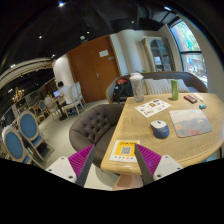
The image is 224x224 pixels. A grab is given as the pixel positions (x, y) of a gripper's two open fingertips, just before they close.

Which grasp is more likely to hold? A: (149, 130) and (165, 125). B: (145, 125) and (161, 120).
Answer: A

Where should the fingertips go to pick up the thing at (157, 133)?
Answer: [[151, 132], [170, 130]]

